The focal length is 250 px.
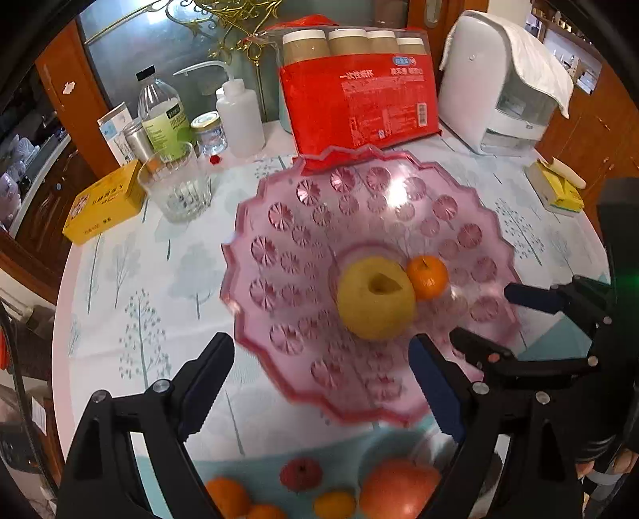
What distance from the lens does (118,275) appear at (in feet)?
0.867

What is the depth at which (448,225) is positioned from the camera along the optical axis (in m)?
0.247

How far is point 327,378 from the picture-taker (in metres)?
0.166

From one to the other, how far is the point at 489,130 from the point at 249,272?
45.6 cm

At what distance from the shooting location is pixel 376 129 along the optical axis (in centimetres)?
29.9

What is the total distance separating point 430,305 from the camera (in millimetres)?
230

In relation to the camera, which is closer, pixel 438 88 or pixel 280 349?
pixel 280 349

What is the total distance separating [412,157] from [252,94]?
245mm

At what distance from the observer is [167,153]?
28.1 cm

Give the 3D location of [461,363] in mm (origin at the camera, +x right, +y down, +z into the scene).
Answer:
(117, 76, 165)

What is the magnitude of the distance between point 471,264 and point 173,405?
0.269m

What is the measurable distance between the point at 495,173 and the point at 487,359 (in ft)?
1.358

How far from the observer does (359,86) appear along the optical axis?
9.77 inches

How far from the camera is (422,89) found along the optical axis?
0.947 ft

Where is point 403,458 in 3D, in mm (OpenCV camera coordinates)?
(81, 177, 172)

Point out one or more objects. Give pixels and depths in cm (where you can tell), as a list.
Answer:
- red apple (399, 489)
- small red fruit (300, 473): 14.9 cm
- yellow box (106, 202)
- yellow pack (557, 188)
- glass tumbler (176, 188)
- pink plastic fruit dish (280, 224): 24.1 cm

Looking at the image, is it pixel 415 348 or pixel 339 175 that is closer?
pixel 415 348
